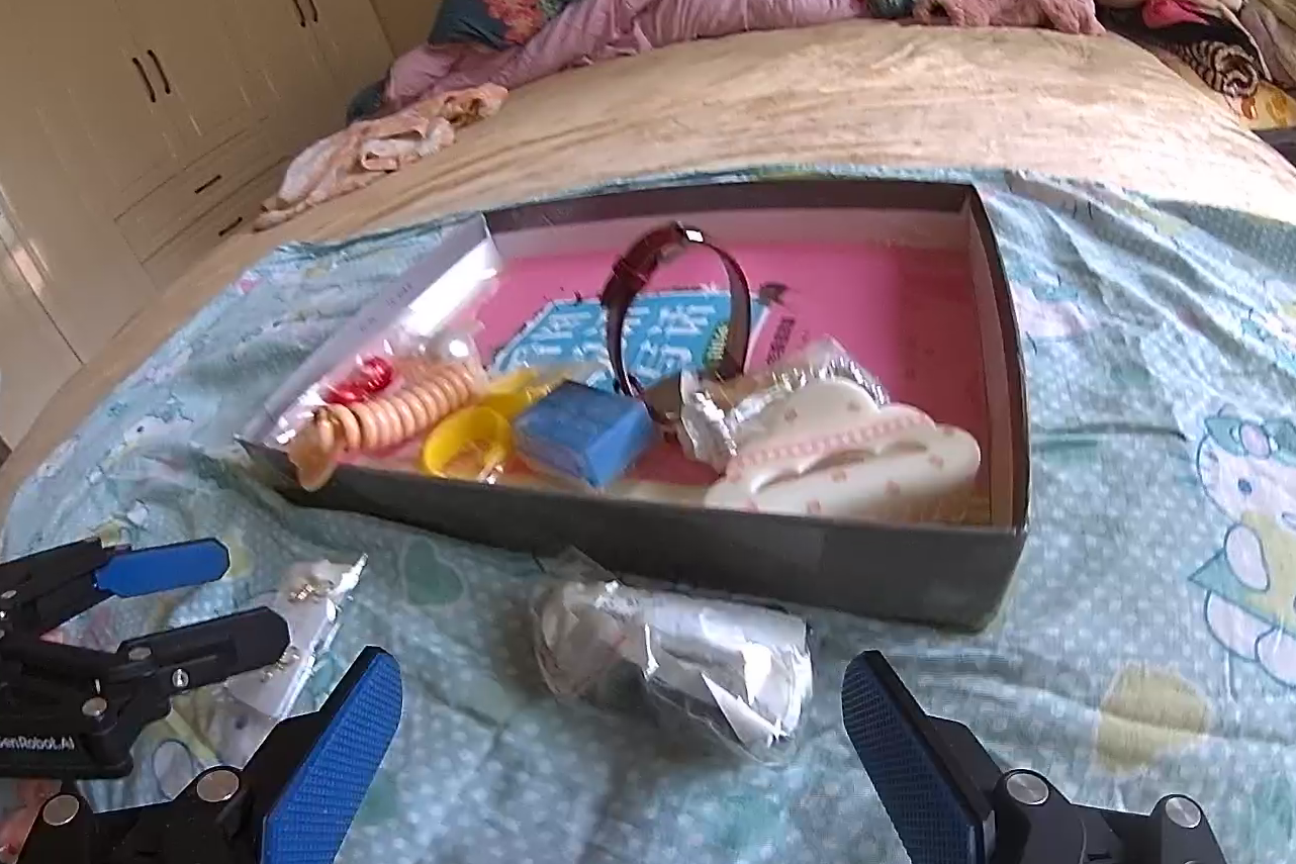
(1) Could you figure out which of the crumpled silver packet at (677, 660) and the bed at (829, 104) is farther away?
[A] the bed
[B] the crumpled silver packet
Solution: [A]
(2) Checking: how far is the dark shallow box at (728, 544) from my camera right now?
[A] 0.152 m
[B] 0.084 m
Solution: [A]
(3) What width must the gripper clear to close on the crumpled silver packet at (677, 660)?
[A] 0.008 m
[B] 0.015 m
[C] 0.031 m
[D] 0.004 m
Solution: [C]
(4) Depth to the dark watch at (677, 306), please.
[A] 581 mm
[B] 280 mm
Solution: [B]
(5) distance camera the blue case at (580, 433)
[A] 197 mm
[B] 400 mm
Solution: [A]
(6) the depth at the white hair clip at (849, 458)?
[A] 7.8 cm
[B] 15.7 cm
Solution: [B]
